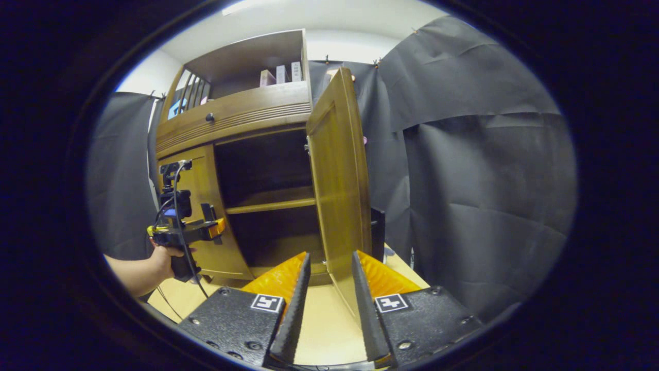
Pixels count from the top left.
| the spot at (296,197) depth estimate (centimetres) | 48.6 |
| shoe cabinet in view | Y |
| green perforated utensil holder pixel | can't see any green perforated utensil holder |
